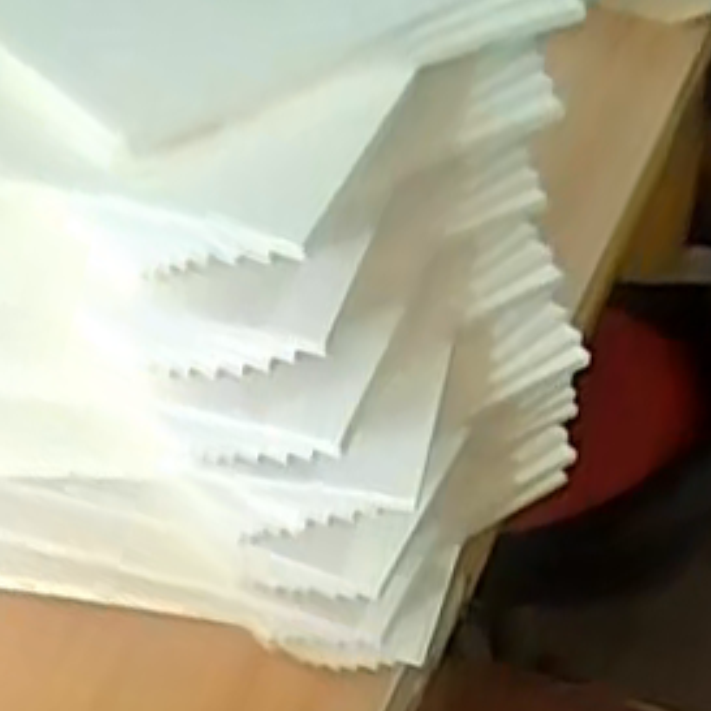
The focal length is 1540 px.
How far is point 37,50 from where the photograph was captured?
30.03 inches

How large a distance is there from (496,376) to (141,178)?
0.23 m

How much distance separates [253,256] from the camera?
463 mm

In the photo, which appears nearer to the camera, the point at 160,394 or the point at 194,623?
the point at 160,394

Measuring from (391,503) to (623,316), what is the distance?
73.7 centimetres

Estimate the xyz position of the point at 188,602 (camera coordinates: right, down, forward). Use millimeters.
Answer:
(-73, 108, 664)

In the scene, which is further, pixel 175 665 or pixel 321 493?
pixel 175 665

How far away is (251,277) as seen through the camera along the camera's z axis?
18.52 inches

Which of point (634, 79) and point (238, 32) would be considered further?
point (634, 79)

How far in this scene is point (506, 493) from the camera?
2.400 feet

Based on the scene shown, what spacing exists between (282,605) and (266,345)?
0.545ft

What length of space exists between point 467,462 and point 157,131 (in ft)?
0.72

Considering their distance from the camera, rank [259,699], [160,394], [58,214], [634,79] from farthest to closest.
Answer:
1. [634,79]
2. [259,699]
3. [160,394]
4. [58,214]

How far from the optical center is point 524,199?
623 mm

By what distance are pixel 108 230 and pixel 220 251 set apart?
36mm

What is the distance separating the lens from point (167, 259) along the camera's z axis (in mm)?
476

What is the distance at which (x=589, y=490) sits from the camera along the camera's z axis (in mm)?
1422

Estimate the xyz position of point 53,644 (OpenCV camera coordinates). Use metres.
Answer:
(-0.136, 0.129, 0.679)

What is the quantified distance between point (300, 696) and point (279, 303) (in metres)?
0.25

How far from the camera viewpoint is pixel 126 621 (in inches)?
26.72

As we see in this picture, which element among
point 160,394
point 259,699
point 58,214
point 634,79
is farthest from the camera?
point 634,79

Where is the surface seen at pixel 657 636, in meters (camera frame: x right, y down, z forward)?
(0.319, 0.296, 1.597)

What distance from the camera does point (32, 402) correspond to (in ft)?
1.82
